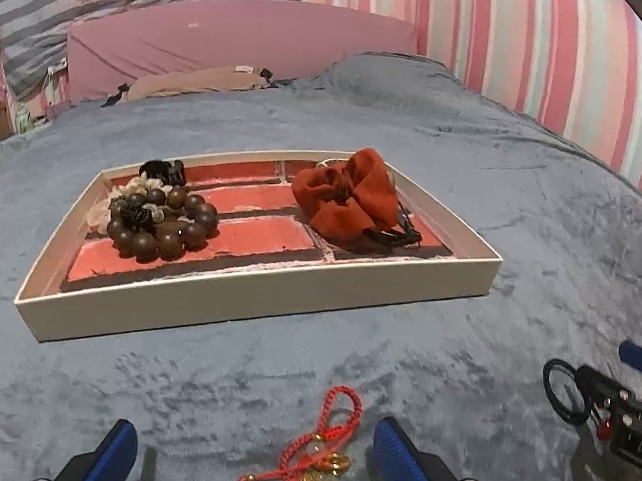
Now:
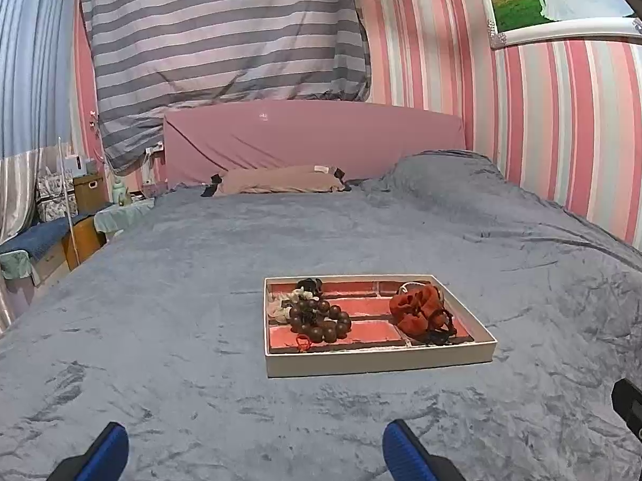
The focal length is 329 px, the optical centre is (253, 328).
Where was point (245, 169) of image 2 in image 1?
[155, 75]
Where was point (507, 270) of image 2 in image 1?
[480, 168]
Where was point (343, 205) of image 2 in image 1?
[262, 99]
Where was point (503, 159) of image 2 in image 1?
[462, 68]
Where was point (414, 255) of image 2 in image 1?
[347, 139]
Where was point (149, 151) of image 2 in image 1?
[52, 69]
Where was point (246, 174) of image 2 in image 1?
[155, 80]
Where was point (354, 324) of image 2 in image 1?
[226, 223]
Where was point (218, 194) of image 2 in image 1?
[120, 102]
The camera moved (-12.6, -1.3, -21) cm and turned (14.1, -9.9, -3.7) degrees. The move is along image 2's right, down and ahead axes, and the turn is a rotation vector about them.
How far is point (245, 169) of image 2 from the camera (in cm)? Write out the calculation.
In image 1: (155, 75)
Lens distortion: too large to triangulate
Depth by eye ≈ 180.3 cm
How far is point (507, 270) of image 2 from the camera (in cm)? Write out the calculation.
In image 1: (480, 168)
Lens distortion: too large to triangulate
Depth by eye ≈ 62.8 cm
